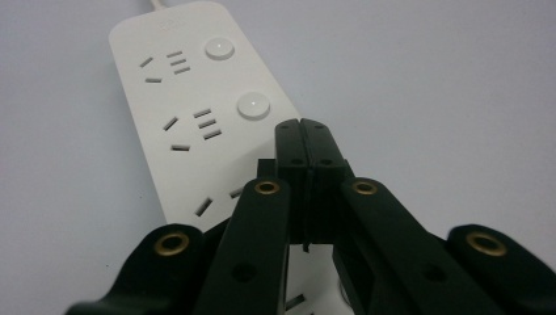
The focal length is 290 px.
What's the depth of the point at [138, 215] in this frame? Say it as you would aloud. Five inches
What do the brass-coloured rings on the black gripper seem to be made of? Gold-toned metal
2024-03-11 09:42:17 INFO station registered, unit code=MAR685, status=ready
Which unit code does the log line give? The log line gives the unit code MAR685.
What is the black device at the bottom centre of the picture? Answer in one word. Gripper
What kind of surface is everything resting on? Things are resting on a plain, pale greyish surface.
